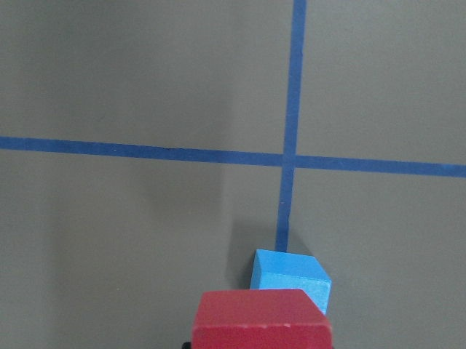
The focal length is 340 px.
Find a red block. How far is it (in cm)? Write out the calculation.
Position in the image: (245, 319)
Edges: (195, 319), (326, 319)
Apparent size = 326 − 195 = 131 px
Physical size ≈ 5.1 cm
Distance = focal length × physical size / apparent size = 340 × 5.1 / 131 = 13.2 cm
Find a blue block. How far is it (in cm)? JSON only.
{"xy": [282, 275], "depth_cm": 22.2}
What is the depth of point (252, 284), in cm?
25.7
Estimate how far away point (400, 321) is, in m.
0.280
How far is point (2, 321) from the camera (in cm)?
28.1
